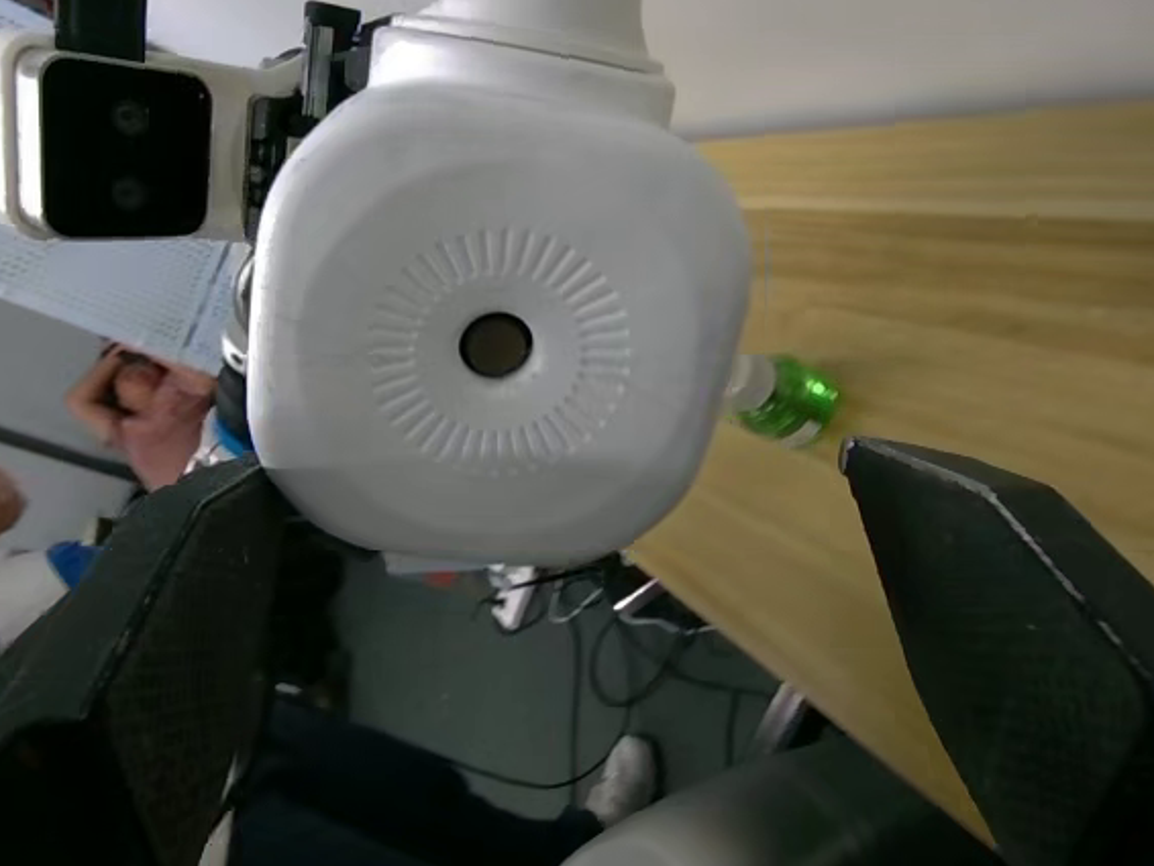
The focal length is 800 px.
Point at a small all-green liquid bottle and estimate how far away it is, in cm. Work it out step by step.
Position in the image: (781, 398)
Endpoints: (766, 435), (796, 359)
Size in pixels = √((796 - 766)² + (435 - 359)²) = 82 px
Physical size ≈ 4.1 cm
Depth = focal length × physical size / size in pixels = 800 × 4.1 / 82 = 40.0 cm
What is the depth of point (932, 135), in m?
0.42
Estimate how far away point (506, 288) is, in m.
0.08
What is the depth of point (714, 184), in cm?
8.1
